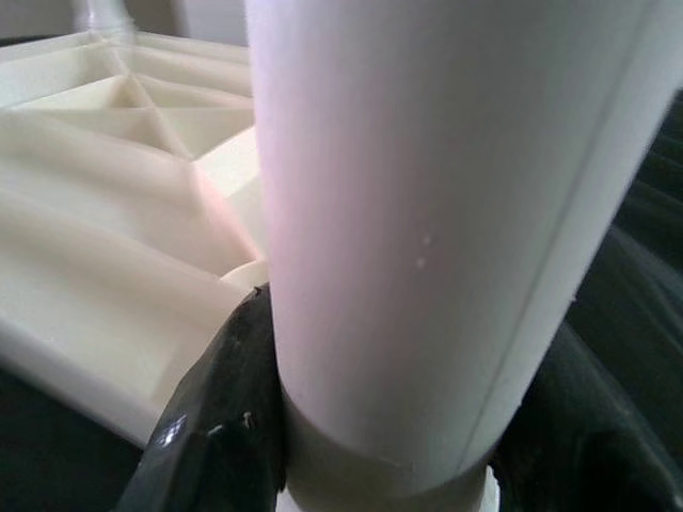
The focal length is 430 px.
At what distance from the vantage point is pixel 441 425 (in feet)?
0.18

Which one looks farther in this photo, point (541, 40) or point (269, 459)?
point (269, 459)

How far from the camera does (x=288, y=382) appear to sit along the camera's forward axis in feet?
0.20

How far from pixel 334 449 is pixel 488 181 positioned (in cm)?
4.1

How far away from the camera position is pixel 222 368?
2.45 inches

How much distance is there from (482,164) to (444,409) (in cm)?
3.0

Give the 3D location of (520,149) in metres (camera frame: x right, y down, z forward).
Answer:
(0.019, -0.011, 0.046)

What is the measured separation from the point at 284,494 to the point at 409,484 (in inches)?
0.95

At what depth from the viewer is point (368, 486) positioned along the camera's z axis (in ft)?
0.20

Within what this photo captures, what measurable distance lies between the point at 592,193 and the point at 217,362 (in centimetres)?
5.5

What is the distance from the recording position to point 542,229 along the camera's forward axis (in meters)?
0.05

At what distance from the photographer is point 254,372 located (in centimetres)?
6.2

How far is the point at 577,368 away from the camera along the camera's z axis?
61 mm

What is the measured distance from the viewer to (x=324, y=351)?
2.13 inches

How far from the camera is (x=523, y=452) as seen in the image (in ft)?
0.19

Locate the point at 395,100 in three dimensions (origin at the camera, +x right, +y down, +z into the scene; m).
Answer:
(0.006, -0.016, 0.046)

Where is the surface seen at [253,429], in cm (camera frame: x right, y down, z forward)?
(-1.2, 2.4, 5.7)
